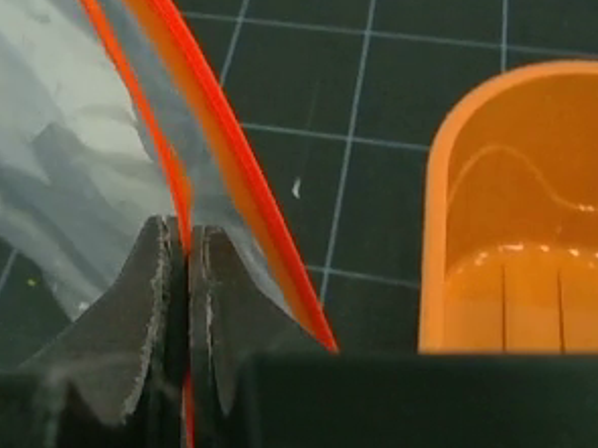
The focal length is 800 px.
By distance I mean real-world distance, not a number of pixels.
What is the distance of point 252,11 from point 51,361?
0.601 meters

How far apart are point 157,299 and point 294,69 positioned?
52.8 centimetres

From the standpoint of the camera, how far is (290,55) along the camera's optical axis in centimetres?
62.4

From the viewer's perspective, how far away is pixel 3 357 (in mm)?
483

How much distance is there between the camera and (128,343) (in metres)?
0.089

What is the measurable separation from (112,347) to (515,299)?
0.425 m

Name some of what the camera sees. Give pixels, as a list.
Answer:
- bag (11, 45)

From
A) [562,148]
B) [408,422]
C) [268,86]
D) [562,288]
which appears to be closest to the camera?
[408,422]

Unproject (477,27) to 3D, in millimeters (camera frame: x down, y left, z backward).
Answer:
(-157, -140, -639)

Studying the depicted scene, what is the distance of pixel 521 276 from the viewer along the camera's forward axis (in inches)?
19.48

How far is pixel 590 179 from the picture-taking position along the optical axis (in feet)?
1.492

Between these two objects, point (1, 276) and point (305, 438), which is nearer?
point (305, 438)

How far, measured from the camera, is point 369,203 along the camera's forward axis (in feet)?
1.793

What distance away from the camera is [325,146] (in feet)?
1.882

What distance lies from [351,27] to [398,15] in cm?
4.0

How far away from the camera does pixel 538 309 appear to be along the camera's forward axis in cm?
48.5

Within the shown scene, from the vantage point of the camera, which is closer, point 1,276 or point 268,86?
point 1,276

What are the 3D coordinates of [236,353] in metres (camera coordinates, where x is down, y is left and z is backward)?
(0.014, 0.007, -0.087)
